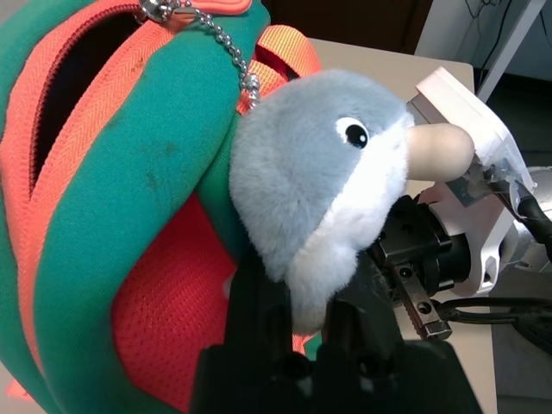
Depth of the point at (436,347) from the viewer?
A) 10.4cm
B) 6.5cm

B) 6.5cm

how far is it the point at (436,347) to the plush charm at (319,185)
A) 4.1cm
B) 2.4cm

A) 4.1cm

Going by depth from the camera, is the point at (480,273) the nearer one relative to the plush charm at (319,185)?
A) Yes
B) No

B) No

